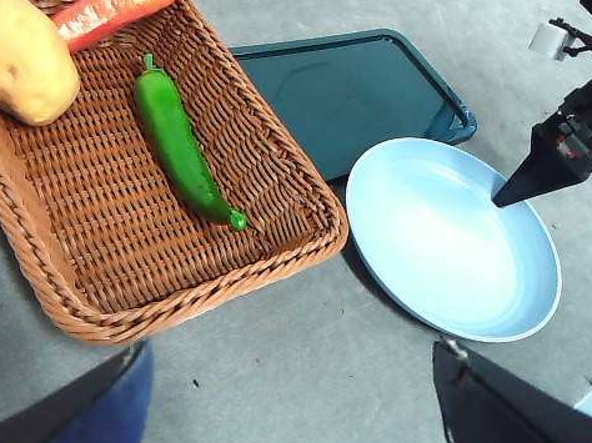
**Question:** Which way, up or down in the wrist camera picture, should the jaws move so they point straight at the carrot at (116, 1)? Format: JSON
**Answer:** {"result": "up"}

**Question:** Which way, up or down in the wrist camera picture, should the jaws move so they point straight at the potato at (10, 51)? Format: JSON
**Answer:** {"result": "up"}

**Question:** For the wicker basket at (35, 255), what's the left/right correction for the gripper (centimeters)? Format: JSON Positive means right.
**Answer:** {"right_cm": -13.1}

**Question:** Left of the end effector or right of it, where's the carrot at (116, 1)? Format: JSON
**Answer:** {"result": "left"}

**Question:** How far in the gripper's pointing direction does the wicker basket at (35, 255) lie beyond the fingertips (centimeters)? Format: JSON
**Answer:** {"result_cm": 15.1}

**Question:** Hey, is the hand aimed at the pepper at (184, 144) to within about 4 centimeters? Format: JSON
**Answer:** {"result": false}

**Question:** Determine the axial distance between the fingertips and the pepper at (184, 144). Use centimeters. Format: JSON
**Answer:** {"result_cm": 27.7}

